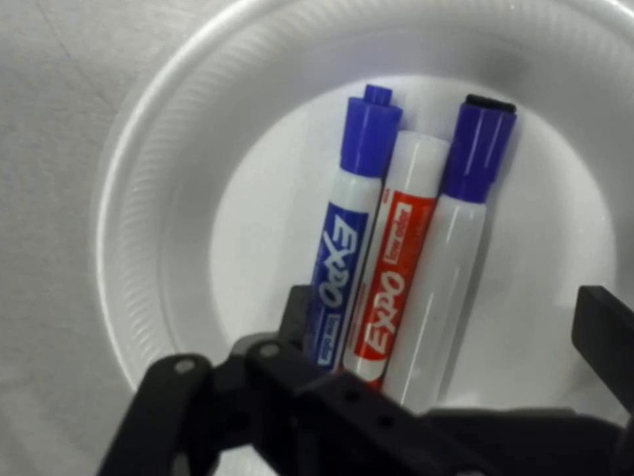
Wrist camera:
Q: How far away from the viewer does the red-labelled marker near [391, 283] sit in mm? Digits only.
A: 166
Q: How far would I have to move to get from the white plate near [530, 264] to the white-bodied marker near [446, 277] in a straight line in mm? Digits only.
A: 35
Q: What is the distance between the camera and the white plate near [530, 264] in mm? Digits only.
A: 173
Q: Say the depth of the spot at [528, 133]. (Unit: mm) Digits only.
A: 159
